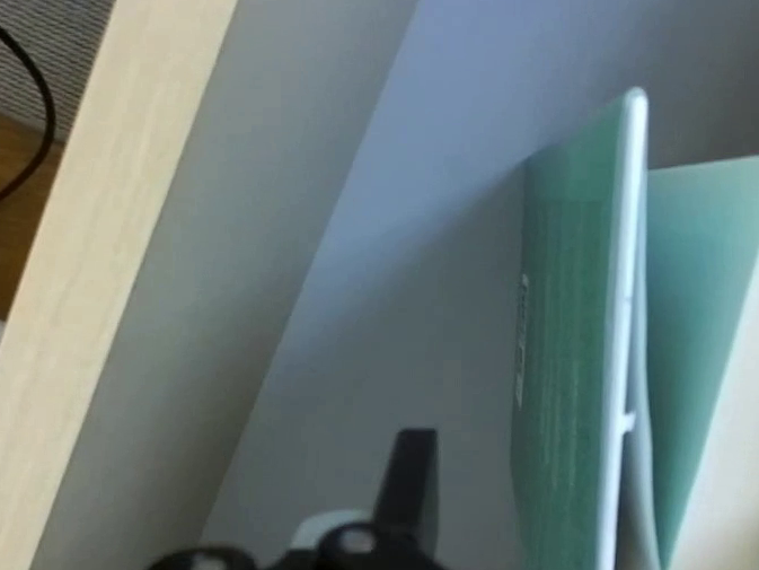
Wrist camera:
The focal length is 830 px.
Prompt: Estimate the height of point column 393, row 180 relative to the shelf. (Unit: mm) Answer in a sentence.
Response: It's 0 millimeters up.

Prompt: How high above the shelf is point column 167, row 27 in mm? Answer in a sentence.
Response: It's 184 millimeters up.

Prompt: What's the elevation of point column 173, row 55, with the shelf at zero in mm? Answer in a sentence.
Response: Its height is 183 millimeters.

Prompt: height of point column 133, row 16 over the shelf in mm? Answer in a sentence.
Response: Its height is 185 millimeters.

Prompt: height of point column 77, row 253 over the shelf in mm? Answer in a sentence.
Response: It's 184 millimeters up.

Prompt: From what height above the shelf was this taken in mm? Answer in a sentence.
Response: The camera is at 384 millimeters.

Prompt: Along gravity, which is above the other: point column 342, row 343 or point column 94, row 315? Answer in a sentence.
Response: It's point column 94, row 315.

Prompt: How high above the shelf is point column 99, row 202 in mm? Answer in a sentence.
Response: Its height is 184 millimeters.

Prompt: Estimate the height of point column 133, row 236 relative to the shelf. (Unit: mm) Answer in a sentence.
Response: It's 182 millimeters up.

